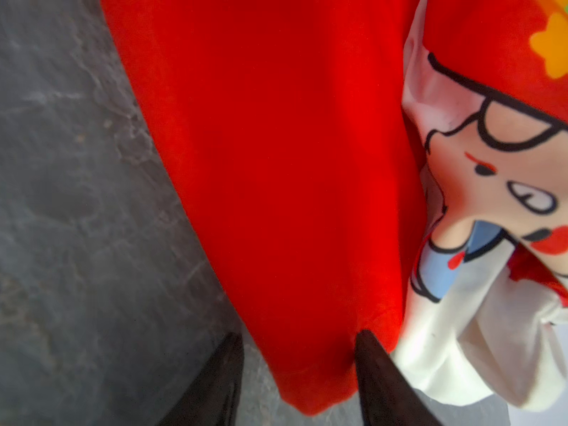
Seen from the camera, the point at (189, 378) lies at a depth of 3.5 inches.
A straight line from the point at (189, 378) to the point at (512, 86) would be 6.2 inches long.
From the lens, the point at (176, 300) is about 3.4 inches away.
The estimated depth of the point at (15, 249) from the camera is 2.5 inches.
